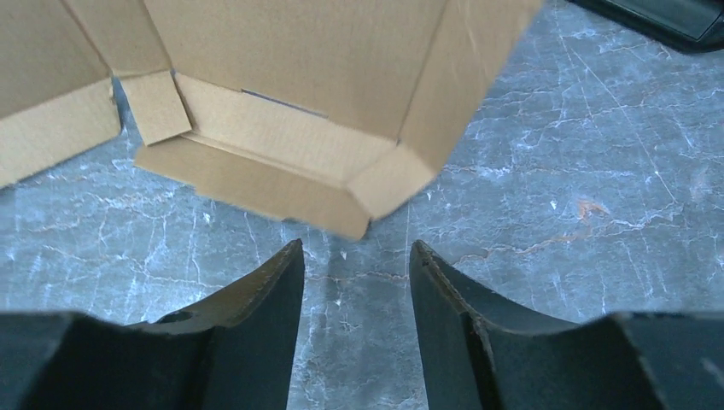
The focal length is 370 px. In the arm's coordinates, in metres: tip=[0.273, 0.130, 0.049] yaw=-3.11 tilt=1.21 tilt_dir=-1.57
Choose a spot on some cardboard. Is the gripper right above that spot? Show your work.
Cardboard: at (305, 100)
Where the gripper would land: (350, 264)
Error right in the picture ≈ -0.026 m
Error up in the picture ≈ 0.082 m
Picture right, in the arm's axes = (cos(yaw), sin(yaw)) = (cos(-3.11), sin(-3.11)) = (-1.000, -0.032)
Picture up, in the arm's axes = (-sin(yaw), cos(yaw)) = (0.032, -1.000)
Move = error right × picture right + error up × picture up = -0.026 × (-1.000, -0.032) + 0.082 × (0.032, -1.000) = (0.029, -0.081) m
Target = tip + move = (0.273, 0.130) + (0.029, -0.081) = (0.302, 0.049) m
Length of the move = √(0.029² + (-0.081)²) = 0.086 m
Lined up (within 0.02 m)? 0.086 ≥ 0.02, so no
